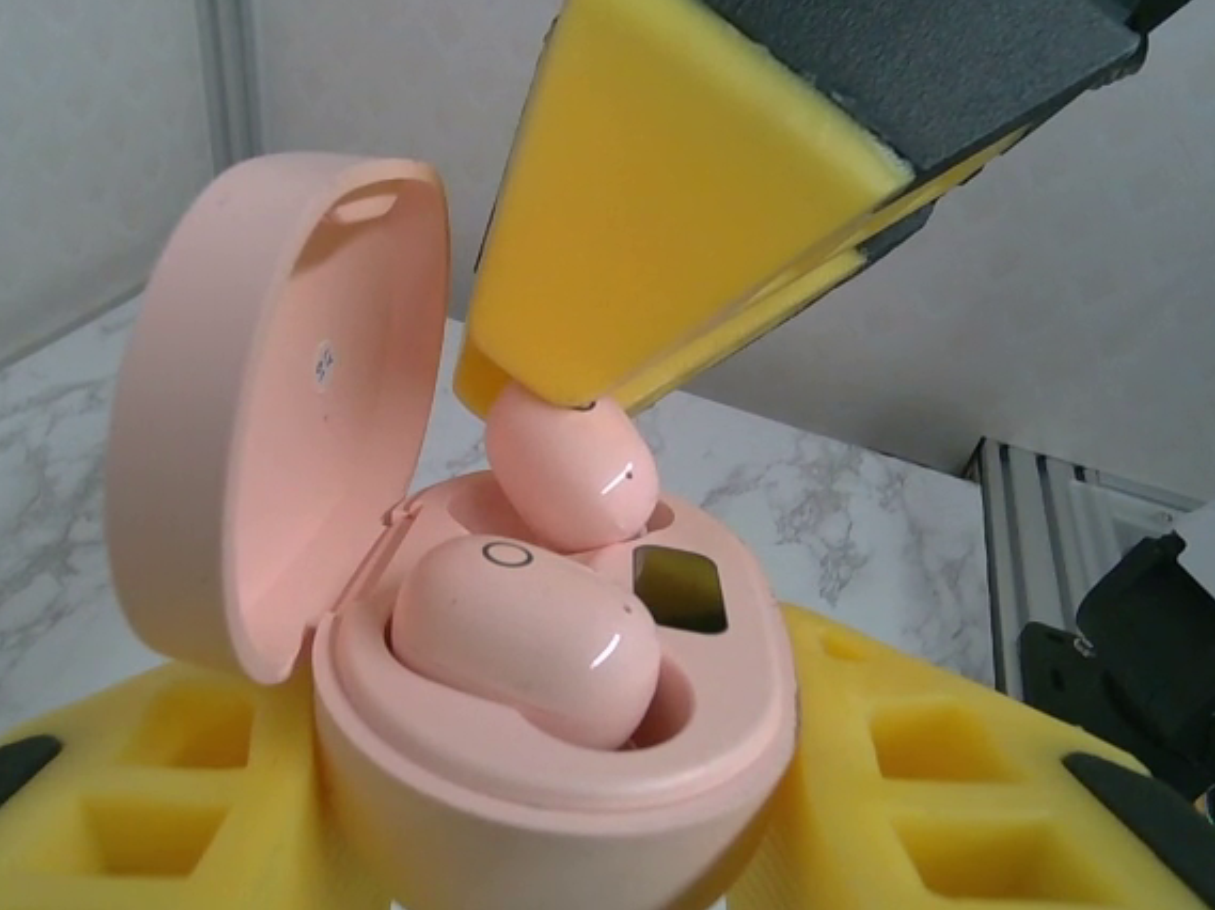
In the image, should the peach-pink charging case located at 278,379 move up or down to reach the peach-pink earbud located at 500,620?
down
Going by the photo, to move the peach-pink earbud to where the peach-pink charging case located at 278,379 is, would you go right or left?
left
